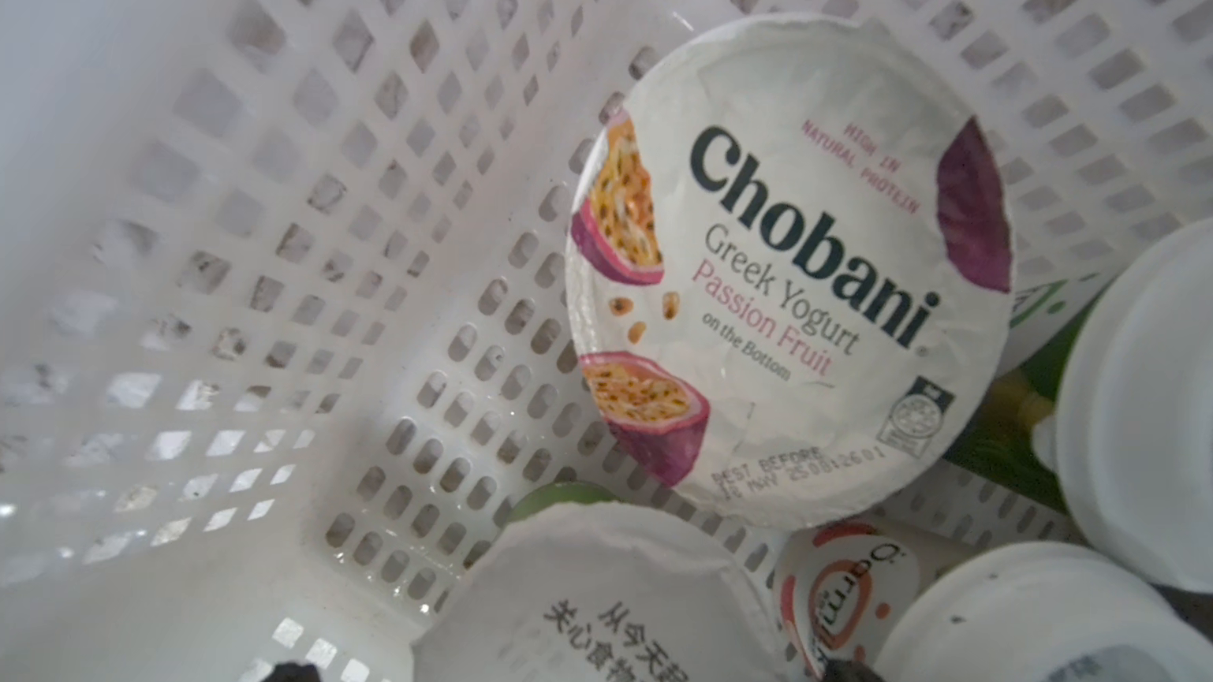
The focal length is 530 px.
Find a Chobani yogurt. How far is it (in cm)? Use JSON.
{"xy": [787, 273], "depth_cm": 11.8}
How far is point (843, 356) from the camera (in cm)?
11.9
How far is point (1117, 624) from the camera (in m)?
0.10
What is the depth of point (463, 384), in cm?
16.3
